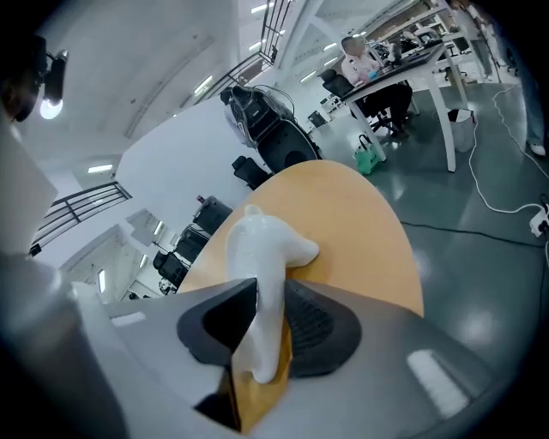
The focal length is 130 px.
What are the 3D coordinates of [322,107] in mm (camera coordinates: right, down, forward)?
(1581, -3549, 3366)

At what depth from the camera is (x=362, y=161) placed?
1.035 m

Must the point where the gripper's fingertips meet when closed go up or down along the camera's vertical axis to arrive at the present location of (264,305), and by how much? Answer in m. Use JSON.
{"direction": "down", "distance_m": 0.025}

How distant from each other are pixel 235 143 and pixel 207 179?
0.866 metres

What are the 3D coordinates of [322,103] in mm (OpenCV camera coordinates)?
(1585, -3699, 3311)

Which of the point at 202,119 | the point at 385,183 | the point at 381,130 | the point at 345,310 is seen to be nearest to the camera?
the point at 345,310

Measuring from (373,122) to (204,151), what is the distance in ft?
8.932

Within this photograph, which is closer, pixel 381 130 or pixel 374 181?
pixel 374 181

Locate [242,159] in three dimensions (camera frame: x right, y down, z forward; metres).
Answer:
(-0.576, -1.026, 2.231)

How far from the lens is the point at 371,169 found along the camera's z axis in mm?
1010

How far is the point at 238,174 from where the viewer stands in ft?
7.414

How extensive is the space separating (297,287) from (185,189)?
2867 mm

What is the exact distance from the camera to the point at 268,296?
3.94 inches

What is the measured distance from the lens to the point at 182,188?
7.366 ft

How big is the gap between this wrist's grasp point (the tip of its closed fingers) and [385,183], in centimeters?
128.2

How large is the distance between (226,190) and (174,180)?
1093 millimetres

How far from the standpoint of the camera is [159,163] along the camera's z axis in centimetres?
196.8

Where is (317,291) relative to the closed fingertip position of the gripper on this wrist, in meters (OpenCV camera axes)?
(0.036, -0.002, -0.029)

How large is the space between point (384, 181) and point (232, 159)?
231.6cm

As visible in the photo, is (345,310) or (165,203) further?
(165,203)

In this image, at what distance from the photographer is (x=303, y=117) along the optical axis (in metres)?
3.387

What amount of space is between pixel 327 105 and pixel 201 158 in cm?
425.8

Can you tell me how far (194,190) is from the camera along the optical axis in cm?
230.6

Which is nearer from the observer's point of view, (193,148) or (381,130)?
(381,130)

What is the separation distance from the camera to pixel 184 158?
6.749ft

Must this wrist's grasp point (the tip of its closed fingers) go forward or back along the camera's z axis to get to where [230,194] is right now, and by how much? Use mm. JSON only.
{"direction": "forward", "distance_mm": 2326}

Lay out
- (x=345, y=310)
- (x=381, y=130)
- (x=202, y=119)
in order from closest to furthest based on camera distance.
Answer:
1. (x=345, y=310)
2. (x=381, y=130)
3. (x=202, y=119)
